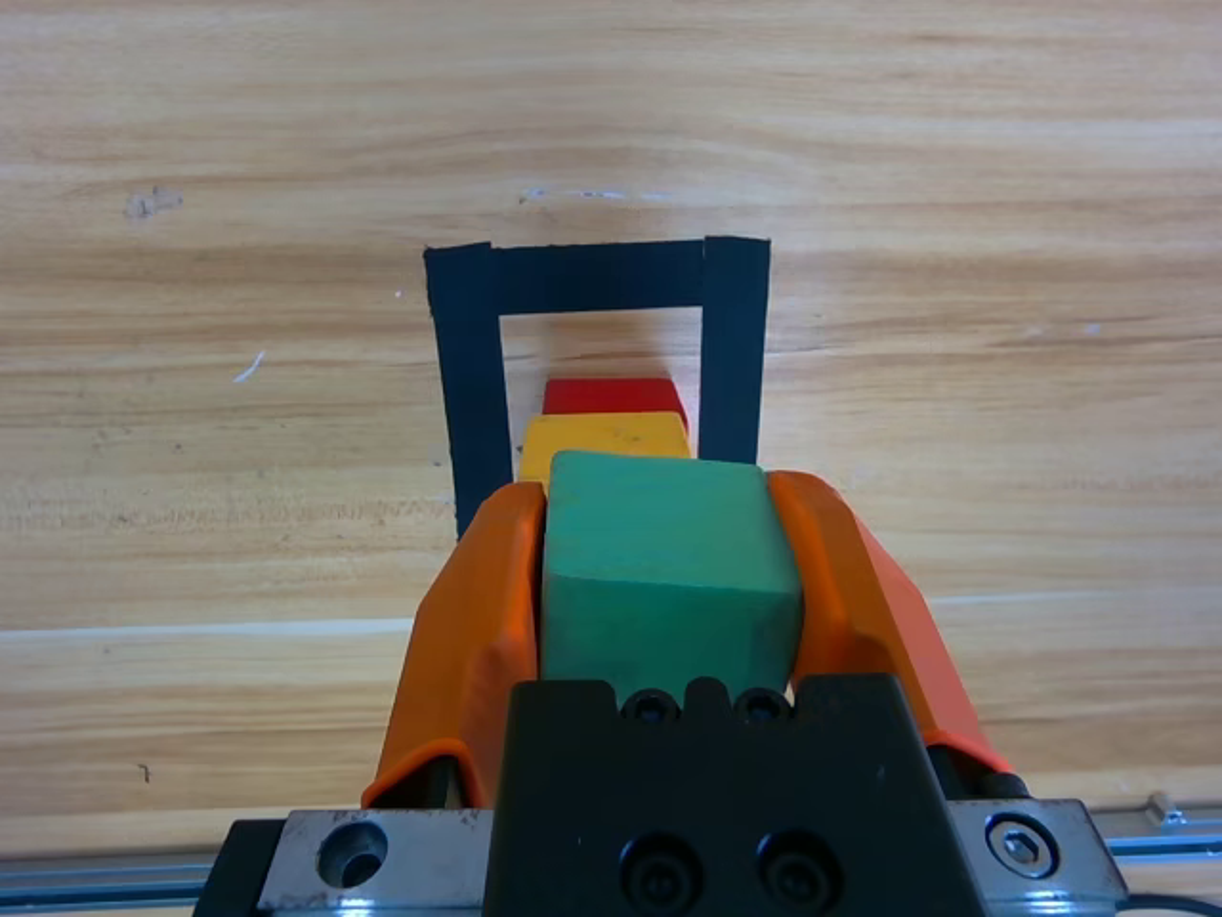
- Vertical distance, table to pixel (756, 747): 0.18 m
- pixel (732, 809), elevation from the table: 0.18 m
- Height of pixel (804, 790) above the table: 0.18 m
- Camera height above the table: 0.23 m
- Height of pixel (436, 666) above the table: 0.15 m
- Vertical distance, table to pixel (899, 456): 0.00 m
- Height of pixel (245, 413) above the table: 0.00 m
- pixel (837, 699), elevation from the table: 0.17 m
